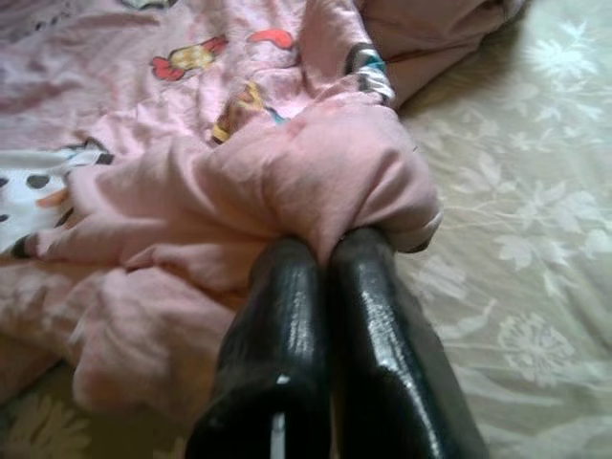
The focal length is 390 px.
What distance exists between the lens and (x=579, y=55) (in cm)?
51.4

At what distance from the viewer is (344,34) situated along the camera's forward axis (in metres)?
0.356

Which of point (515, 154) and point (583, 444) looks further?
point (515, 154)

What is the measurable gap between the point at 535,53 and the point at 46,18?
0.698m

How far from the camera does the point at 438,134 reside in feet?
1.431

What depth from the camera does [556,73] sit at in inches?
19.47

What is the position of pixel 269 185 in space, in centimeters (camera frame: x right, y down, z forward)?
(-0.9, -1.0, 9.8)

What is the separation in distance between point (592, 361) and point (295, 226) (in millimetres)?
312

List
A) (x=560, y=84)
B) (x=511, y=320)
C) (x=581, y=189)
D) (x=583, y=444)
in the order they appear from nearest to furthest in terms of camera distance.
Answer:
(x=583, y=444), (x=511, y=320), (x=581, y=189), (x=560, y=84)

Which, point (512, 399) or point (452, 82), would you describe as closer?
point (512, 399)

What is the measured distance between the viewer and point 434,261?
33.9 cm

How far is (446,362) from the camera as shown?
62mm

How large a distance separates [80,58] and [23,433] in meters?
0.437

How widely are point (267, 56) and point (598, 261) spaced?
38.6cm

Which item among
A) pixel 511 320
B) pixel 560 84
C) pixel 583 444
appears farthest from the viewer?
pixel 560 84

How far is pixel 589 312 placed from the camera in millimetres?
305

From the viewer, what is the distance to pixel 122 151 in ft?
1.252

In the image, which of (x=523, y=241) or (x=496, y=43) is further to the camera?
(x=496, y=43)

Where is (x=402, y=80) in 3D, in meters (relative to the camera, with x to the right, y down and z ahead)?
(0.120, -0.177, 0.462)

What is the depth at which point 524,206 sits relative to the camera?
1.222 feet

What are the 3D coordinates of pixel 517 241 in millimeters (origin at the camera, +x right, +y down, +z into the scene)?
(198, 15, 349)

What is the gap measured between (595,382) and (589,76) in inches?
15.89
